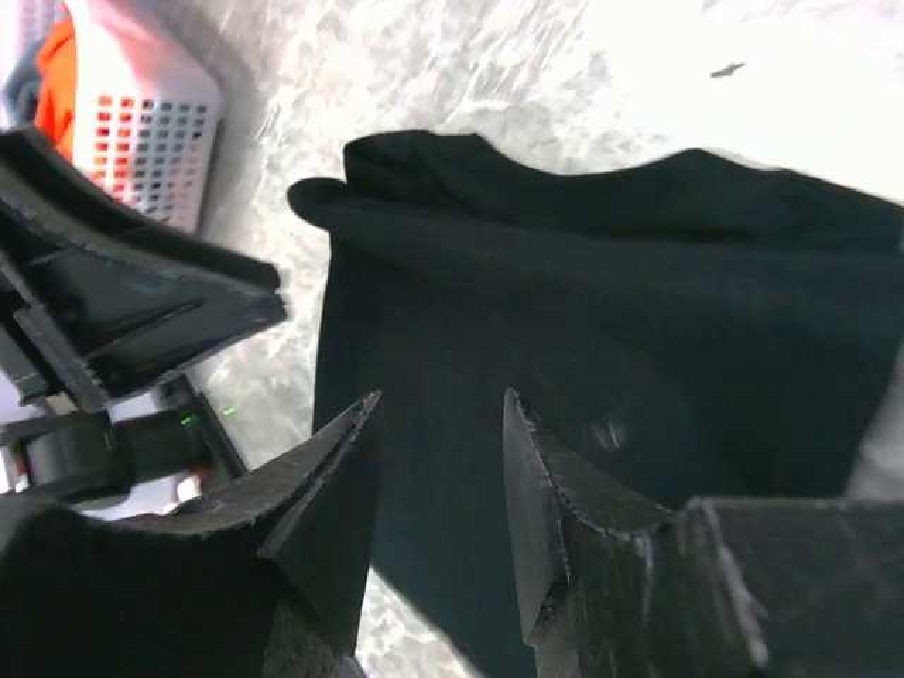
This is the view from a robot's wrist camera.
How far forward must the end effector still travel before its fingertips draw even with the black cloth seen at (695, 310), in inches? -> 2.0 in more.
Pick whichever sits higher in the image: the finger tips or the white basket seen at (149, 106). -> In the image, the white basket seen at (149, 106) appears higher than the finger tips.
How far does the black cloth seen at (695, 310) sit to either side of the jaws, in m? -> That's 0.086 m right.
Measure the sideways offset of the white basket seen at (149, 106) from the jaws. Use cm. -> 21.9 cm left, roughly.
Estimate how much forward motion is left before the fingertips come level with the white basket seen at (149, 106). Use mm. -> About 290 mm along the axis.
